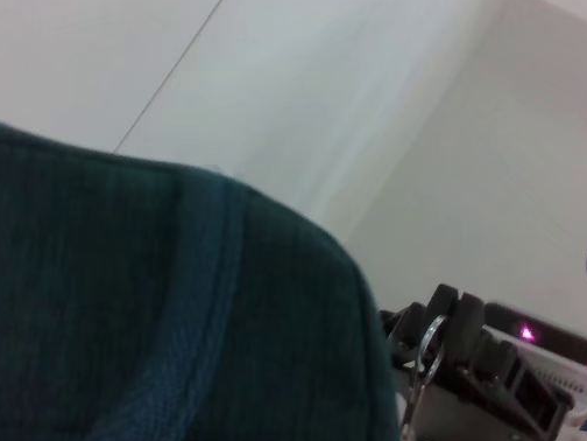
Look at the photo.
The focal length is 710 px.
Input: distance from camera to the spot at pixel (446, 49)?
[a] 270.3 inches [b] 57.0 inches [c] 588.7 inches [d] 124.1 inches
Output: b
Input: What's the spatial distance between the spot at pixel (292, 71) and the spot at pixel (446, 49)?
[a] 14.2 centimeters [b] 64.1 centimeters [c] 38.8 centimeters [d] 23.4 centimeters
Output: b
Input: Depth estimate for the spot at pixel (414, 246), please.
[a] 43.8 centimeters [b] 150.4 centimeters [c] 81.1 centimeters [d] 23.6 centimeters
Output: b
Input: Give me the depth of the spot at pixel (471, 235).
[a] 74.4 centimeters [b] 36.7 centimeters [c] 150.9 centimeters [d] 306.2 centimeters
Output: c
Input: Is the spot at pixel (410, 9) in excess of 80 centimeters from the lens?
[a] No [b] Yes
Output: b
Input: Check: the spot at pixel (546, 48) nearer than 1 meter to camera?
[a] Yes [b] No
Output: b
